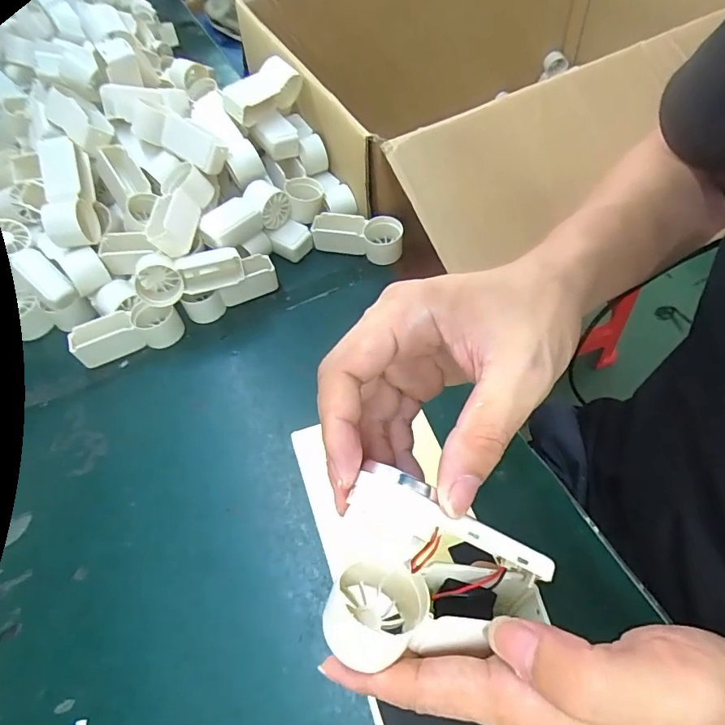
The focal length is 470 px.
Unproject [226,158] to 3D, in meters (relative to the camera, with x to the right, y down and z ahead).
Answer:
(-0.130, -0.195, 0.444)

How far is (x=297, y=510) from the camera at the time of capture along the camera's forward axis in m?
0.34

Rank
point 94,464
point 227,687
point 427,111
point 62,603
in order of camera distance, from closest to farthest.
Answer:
point 227,687 < point 62,603 < point 94,464 < point 427,111

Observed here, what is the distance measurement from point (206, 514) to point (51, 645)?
0.12m

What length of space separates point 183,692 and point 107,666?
0.05 m

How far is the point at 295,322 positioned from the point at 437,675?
1.068ft

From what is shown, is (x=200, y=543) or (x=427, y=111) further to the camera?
(x=427, y=111)

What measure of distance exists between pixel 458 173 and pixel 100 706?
1.502 feet

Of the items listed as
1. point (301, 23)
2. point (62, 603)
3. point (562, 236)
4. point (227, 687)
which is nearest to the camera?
point (562, 236)

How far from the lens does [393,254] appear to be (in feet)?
1.55

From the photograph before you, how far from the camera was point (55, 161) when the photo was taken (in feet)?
1.36

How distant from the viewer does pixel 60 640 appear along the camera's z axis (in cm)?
29.8

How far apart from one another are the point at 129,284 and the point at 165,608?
29.0cm

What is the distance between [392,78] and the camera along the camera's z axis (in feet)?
3.11

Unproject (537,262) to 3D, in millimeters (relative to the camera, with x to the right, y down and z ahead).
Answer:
(83, -48, 220)

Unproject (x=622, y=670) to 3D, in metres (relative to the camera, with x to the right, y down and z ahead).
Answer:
(0.082, 0.098, 0.148)

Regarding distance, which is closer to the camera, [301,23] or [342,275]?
[342,275]

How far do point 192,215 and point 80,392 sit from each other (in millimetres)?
188

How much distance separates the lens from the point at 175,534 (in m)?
0.34

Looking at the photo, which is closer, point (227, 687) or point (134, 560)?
point (227, 687)

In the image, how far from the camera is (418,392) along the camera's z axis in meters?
0.24

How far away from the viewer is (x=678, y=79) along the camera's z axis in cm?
29.1

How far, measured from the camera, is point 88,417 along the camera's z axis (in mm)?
401
